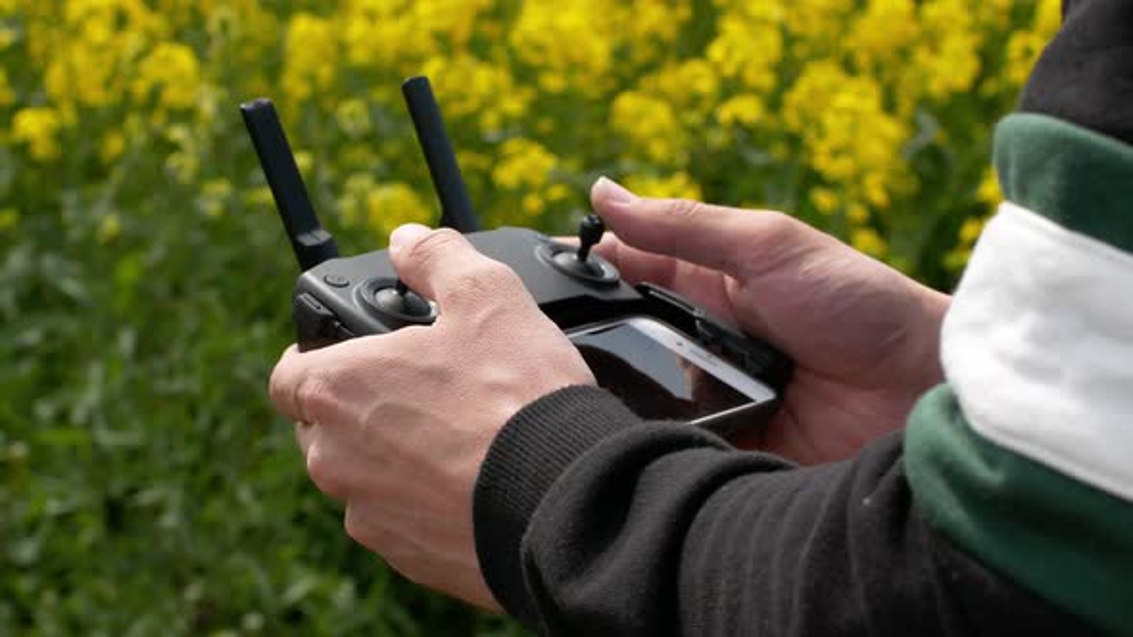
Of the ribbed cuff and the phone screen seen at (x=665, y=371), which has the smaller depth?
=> ribbed cuff
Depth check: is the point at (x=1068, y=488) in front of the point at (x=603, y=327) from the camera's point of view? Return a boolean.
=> True
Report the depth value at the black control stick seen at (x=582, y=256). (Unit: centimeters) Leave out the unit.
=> 81.3
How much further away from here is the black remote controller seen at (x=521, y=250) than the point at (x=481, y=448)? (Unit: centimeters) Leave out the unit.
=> 12.5
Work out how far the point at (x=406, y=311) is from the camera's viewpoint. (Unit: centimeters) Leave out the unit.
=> 75.0
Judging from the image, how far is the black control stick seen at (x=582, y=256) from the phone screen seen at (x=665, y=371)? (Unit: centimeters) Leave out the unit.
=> 4.8
